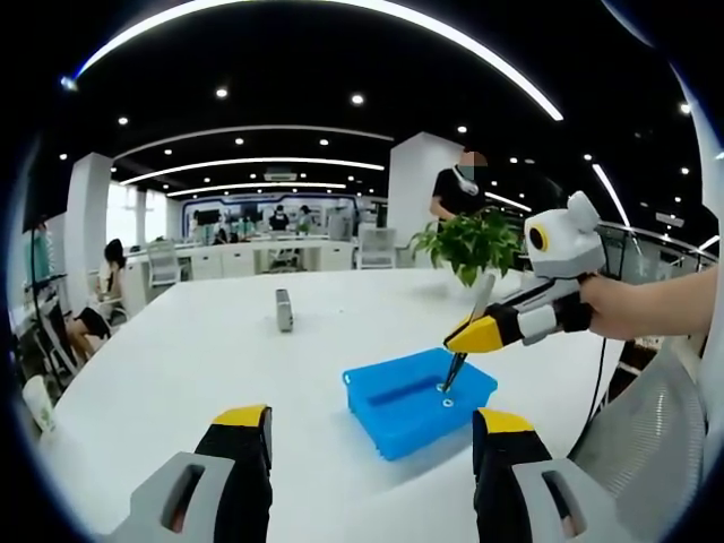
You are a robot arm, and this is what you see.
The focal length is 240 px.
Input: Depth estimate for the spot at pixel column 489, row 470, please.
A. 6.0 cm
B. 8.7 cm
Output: A.
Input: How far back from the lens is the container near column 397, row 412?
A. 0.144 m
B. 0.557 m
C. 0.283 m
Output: C.
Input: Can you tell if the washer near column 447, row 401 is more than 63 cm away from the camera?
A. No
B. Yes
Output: A.
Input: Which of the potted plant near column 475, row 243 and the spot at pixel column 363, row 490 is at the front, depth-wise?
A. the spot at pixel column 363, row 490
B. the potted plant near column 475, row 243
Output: A.
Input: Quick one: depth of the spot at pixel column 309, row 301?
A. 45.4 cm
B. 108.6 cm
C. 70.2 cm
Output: C.
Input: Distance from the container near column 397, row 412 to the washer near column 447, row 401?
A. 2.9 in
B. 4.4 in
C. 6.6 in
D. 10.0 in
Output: A.
